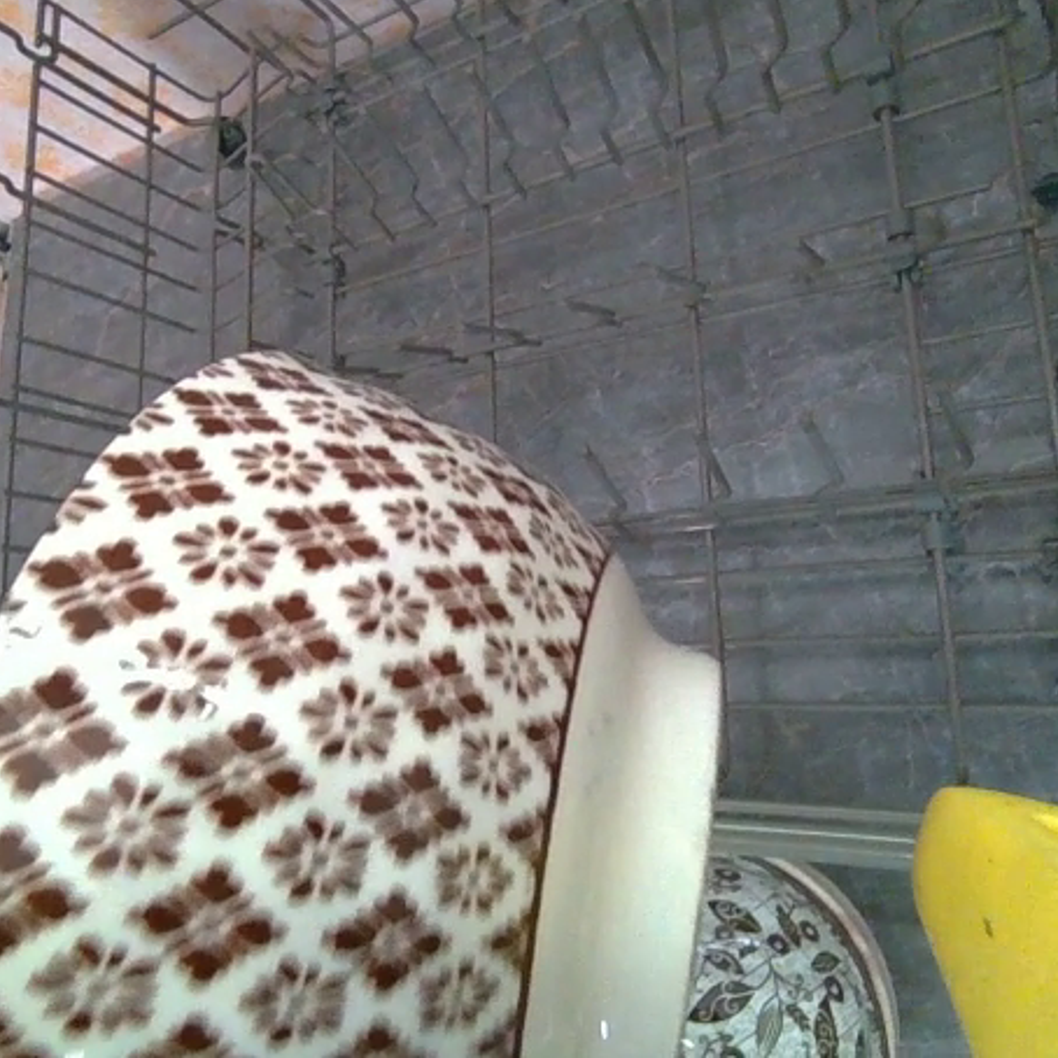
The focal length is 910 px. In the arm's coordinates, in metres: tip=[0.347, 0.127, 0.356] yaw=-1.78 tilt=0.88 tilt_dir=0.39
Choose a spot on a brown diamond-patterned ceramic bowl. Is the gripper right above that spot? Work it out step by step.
Brown diamond-patterned ceramic bowl: pixel (273, 791)
Where the gripper would land: (460, 833)
Offset right in the picture ≈ 0.000 m
Offset up in the picture ≈ 0.006 m
Picture right, in the arm's axes = (cos(yaw), sin(yaw)) = (cos(-1.78), sin(-1.78)) = (-0.208, -0.978)
Picture up, in the arm's axes = (-sin(yaw), cos(yaw)) = (0.978, -0.208)
Move = offset right × picture right + offset up × picture up = 0.000 × (-0.208, -0.978) + 0.006 × (0.978, -0.208) = (0.006, -0.001) m
Goal = tip + move = (0.347, 0.127) + (0.006, -0.001) = (0.353, 0.126) m
Distance to move = √(0.006² + (-0.001)²) = 0.006 m
Lined up (within 0.02 m)? 0.006 < 0.02, so yes
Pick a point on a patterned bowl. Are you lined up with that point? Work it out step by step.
Patterned bowl: pixel (791, 977)
Where the gripper would land: (460, 833)
Offset right in the picture ≈ -0.053 m (measured in the arm's xy plane; from this camera angle, the point appears right of the landing spot)
Offset up in the picture ≈ -0.089 m
Picture right, in the arm's axes = (cos(yaw), sin(yaw)) = (cos(-1.78), sin(-1.78)) = (-0.208, -0.978)
Picture up, in the arm's axes = (-sin(yaw), cos(yaw)) = (0.978, -0.208)
Move = offset right × picture right + offset up × picture up = -0.053 × (-0.208, -0.978) + (-0.089) × (0.978, -0.208) = (-0.076, 0.070) m
Goal = tip + move = (0.347, 0.127) + (-0.076, 0.070) = (0.271, 0.197) m
Distance to move = √((-0.076)² + 0.070²) = 0.103 m
Lined up (within 0.02 m)? 0.103 ≥ 0.02, so no
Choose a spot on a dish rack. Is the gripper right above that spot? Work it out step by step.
Dish rack: pixel (751, 229)
Where the gripper would land: (460, 833)
Offset right in the picture ≈ -0.051 m (measured in the arm's xy plane; from this camera angle, the point appears right of the landing spot)
Offset up in the picture ≈ 0.240 m
Picture right, in the arm's axes = (cos(yaw), sin(yaw)) = (cos(-1.78), sin(-1.78)) = (-0.208, -0.978)
Picture up, in the arm's axes = (-sin(yaw), cos(yaw)) = (0.978, -0.208)
Move = offset right × picture right + offset up × picture up = -0.051 × (-0.208, -0.978) + 0.240 × (0.978, -0.208) = (0.245, 0.000) m
Goal = tip + move = (0.347, 0.127) + (0.245, 0.000) = (0.592, 0.127) m
Distance to move = √(0.245² + 0.000²) = 0.245 m
Lined up (within 0.02 m)? 0.245 ≥ 0.02, so no
